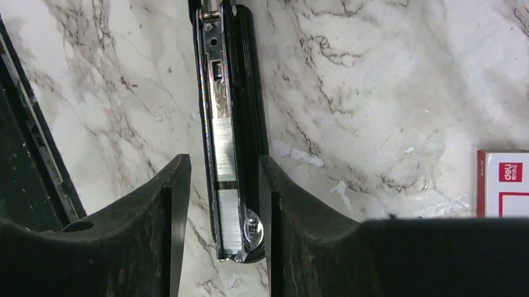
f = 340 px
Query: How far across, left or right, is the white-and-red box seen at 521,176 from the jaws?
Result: Right 0.146 m
